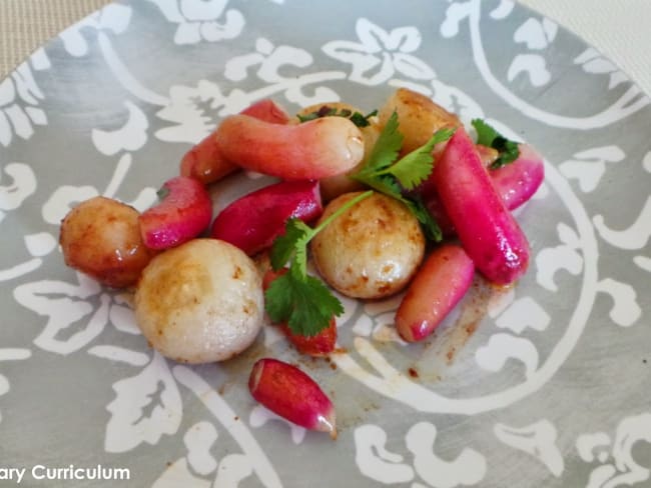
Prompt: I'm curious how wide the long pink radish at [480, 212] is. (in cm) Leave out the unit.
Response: 1.6

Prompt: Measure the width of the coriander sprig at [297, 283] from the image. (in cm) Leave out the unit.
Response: 2.2

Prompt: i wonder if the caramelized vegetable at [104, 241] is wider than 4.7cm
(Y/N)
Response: N

